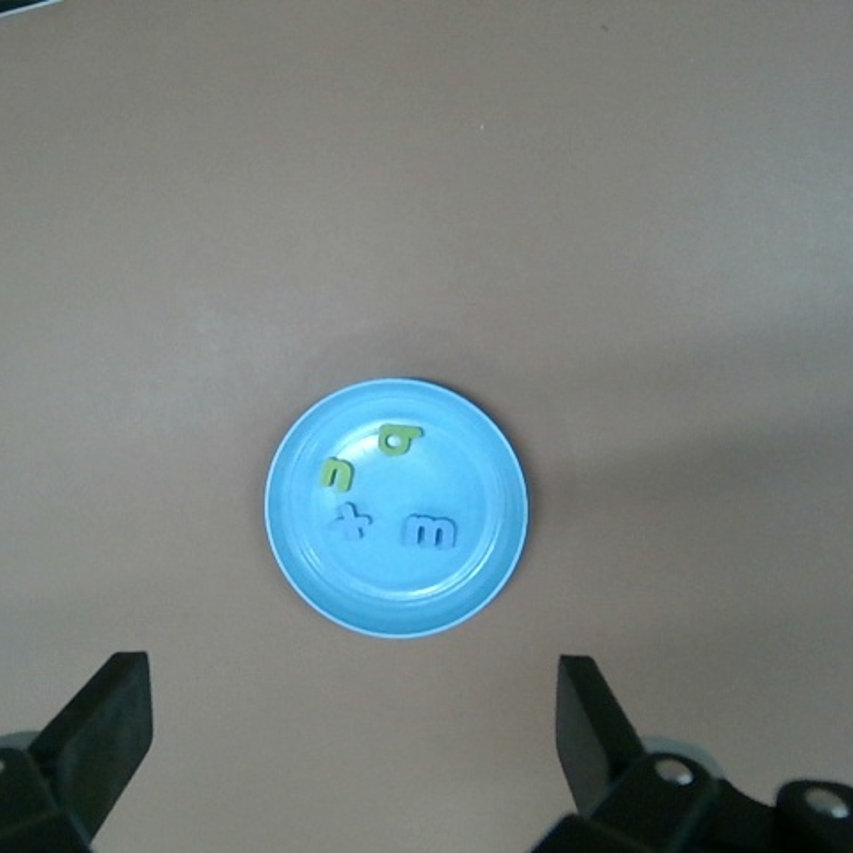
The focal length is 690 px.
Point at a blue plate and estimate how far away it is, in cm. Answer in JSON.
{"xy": [397, 502], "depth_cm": 54.2}
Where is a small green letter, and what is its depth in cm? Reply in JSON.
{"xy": [397, 436], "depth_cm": 53.7}
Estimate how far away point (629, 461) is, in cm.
52.6
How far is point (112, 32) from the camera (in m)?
0.528
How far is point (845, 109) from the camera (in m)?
0.485
